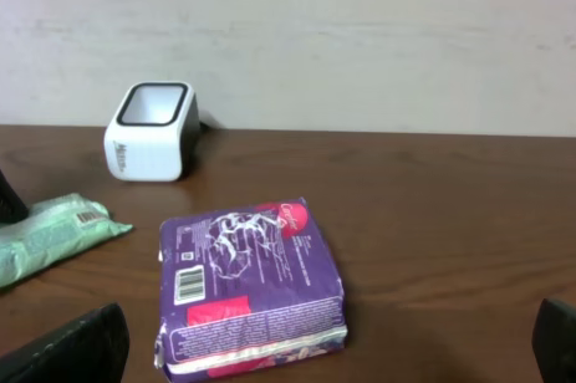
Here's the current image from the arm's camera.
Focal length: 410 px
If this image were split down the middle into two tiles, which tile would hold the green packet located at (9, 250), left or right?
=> Left.
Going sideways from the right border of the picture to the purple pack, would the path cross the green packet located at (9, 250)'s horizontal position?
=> No.
